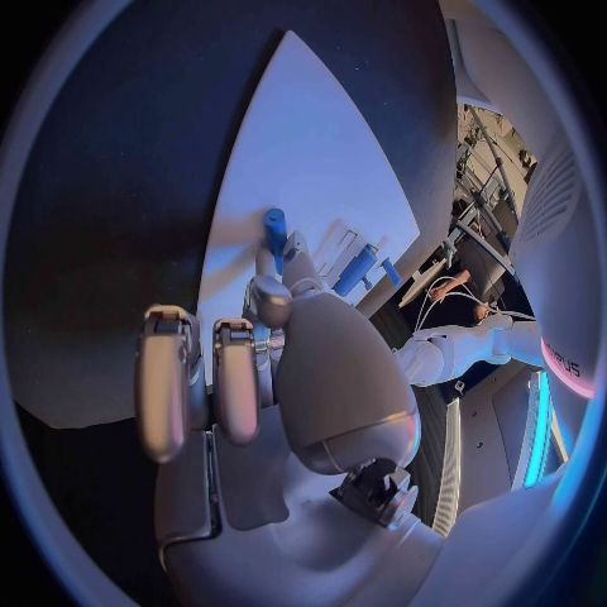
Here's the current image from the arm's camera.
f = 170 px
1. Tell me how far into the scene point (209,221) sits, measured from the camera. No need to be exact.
96mm
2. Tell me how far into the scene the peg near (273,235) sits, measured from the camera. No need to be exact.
110mm
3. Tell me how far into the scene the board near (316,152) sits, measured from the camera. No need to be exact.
94mm
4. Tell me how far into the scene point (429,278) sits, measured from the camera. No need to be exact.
1342mm
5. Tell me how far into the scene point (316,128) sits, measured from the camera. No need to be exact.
82mm
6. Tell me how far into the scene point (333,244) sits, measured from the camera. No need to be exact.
164mm
